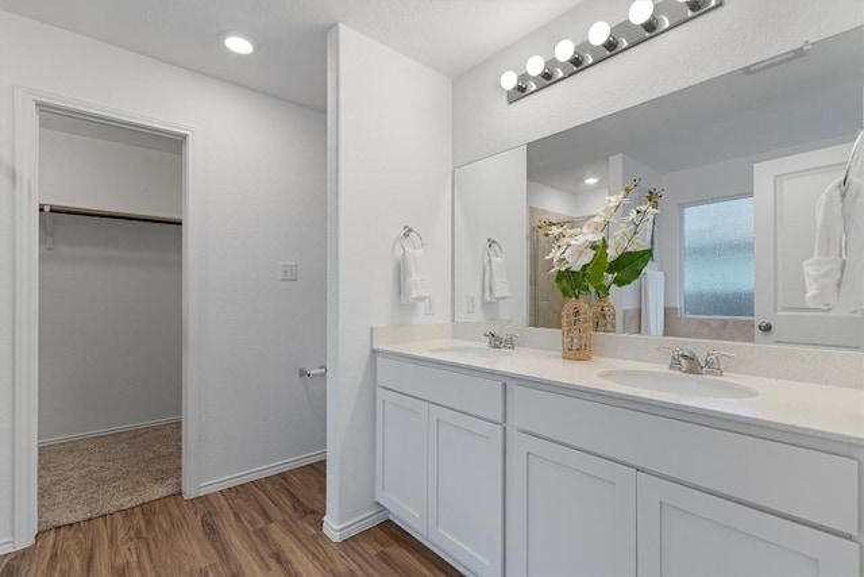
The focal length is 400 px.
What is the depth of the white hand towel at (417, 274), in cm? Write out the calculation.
Edge pixels: (412, 247), (415, 301)
Actual span ≈ 26.7 cm
Span in pixels = √((415 − 412)² + (301 − 247)²) = 54 px
Depth = focal length × actual span / span in pixels = 400 × 26.7 / 54 = 197.8 cm
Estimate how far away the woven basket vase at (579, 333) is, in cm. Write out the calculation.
Edge pixels: (577, 299), (577, 361)
Actual span ≈ 24.5 cm
Span in pixels = 361 − 299 = 62 px
Depth = focal length × actual span / span in pixels = 400 × 24.5 / 62 = 158.1 cm
